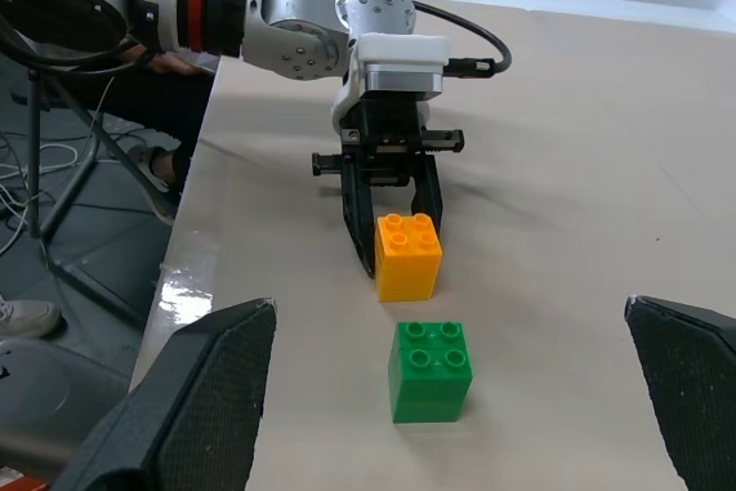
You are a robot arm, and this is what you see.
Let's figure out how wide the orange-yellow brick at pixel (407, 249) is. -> 1.3 inches
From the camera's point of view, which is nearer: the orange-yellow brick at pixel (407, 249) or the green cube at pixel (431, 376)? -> the green cube
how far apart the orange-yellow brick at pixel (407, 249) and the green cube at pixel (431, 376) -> 3.0 inches
